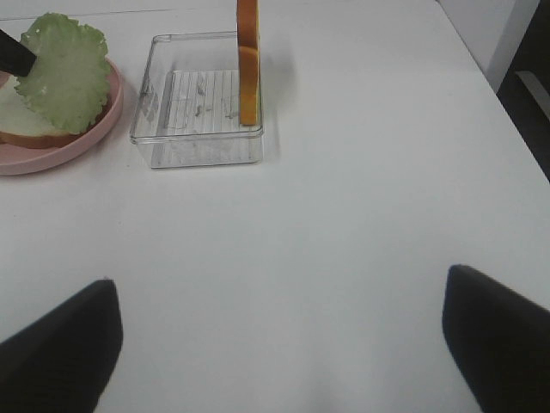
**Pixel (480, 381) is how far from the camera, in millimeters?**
104

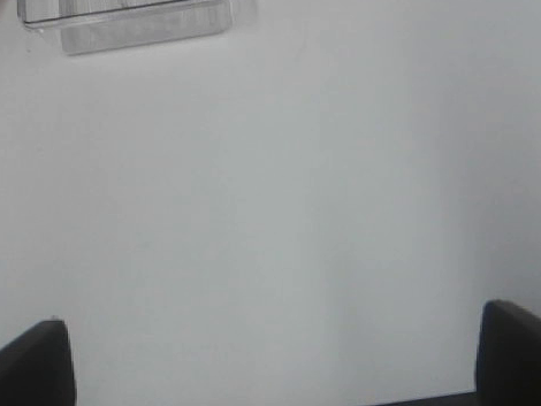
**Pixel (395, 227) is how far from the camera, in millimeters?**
362

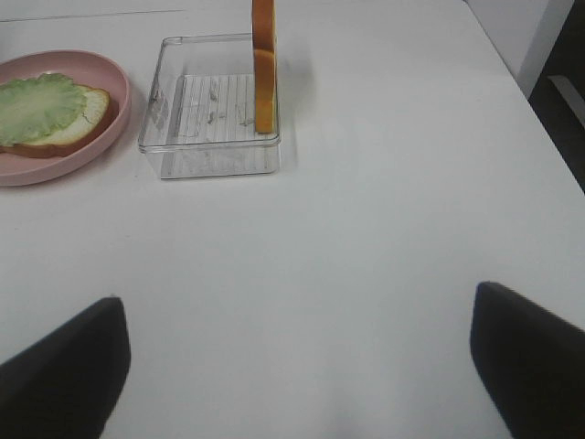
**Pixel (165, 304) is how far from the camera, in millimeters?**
367

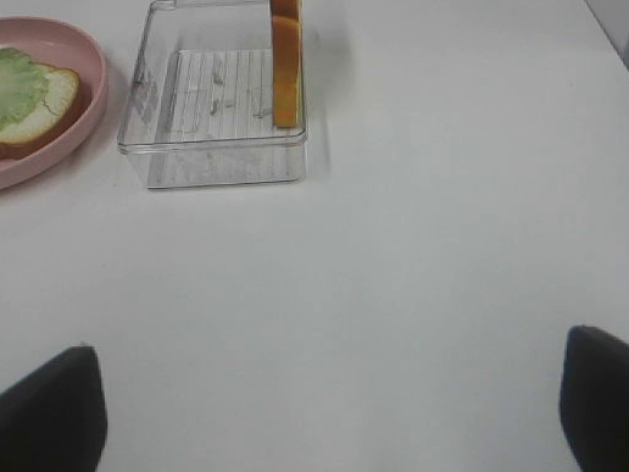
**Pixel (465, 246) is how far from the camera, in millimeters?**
411

